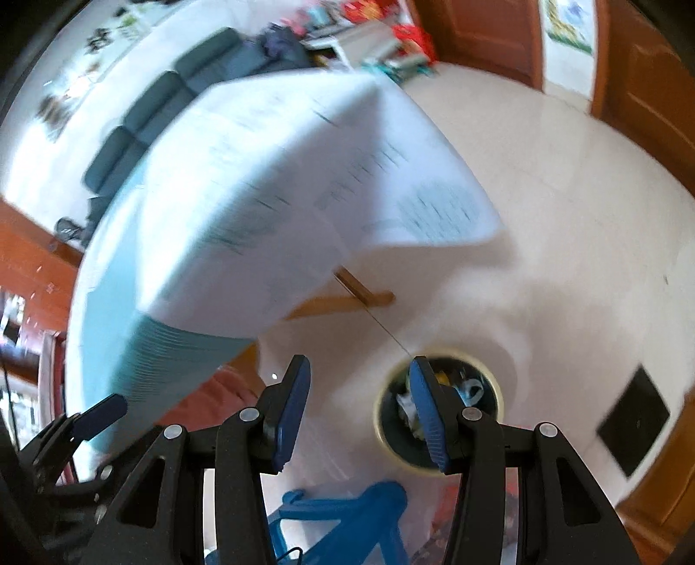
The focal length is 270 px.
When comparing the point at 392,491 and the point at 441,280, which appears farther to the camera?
the point at 441,280

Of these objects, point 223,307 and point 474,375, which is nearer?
point 223,307

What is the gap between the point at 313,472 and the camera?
71.9 centimetres

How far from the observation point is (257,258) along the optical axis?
190mm

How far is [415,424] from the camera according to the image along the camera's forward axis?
1.833 ft

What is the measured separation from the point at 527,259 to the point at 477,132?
2.241ft

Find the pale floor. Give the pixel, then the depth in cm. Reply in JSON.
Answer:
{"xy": [542, 208], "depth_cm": 75.6}

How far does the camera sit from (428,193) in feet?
0.771

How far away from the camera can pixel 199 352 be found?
20.5 cm

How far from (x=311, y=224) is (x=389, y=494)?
703 millimetres

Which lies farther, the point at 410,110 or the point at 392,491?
the point at 392,491

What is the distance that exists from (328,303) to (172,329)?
0.463 metres

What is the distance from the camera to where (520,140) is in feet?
2.889

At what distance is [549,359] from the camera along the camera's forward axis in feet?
2.001

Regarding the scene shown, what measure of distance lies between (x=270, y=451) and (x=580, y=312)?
88.8 centimetres

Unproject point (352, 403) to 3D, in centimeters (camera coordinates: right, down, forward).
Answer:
(-2.2, 31.1, 76.5)

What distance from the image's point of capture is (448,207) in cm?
24.7

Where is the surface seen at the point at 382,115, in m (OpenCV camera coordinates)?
(0.017, -0.141, 0.169)
